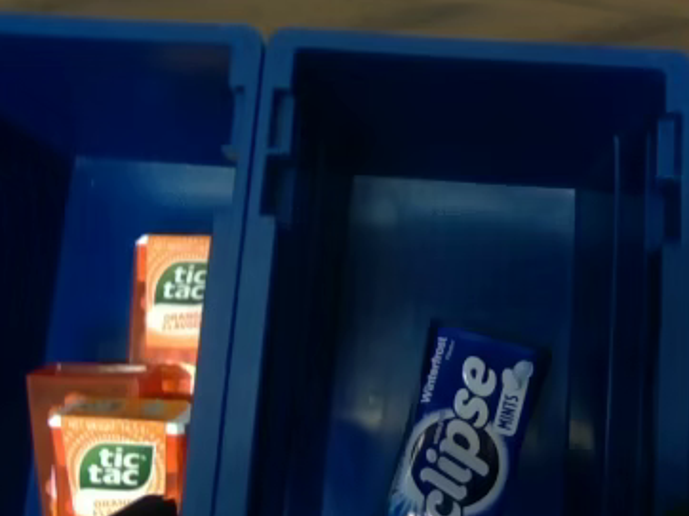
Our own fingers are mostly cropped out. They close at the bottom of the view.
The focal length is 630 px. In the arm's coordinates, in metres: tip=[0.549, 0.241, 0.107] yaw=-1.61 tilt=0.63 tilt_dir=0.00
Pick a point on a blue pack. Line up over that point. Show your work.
Blue pack: pixel (459, 446)
Where the gripper would land: (437, 447)
Gap right in the image ~ 0.007 m
Gap up in the image ~ 0.000 m
Image right, in the arm's axes = (cos(yaw), sin(yaw)) = (cos(-1.61), sin(-1.61)) = (-0.039, -0.999)
Image up, in the arm's axes = (-sin(yaw), cos(yaw)) = (0.999, -0.039)
Move = gap right * image right + gap up * image up = 0.007 * (-0.039, -0.999) + 0.000 * (0.999, -0.039) = (0.000, -0.007) m
New position = tip + move = (0.549, 0.241) + (0.000, -0.007) = (0.549, 0.234) m
Distance to move = sqrt(0.000**2 + (-0.007)**2) = 0.007 m
Lined up to begin with (within 0.02 m)? 0.007 < 0.02, so yes
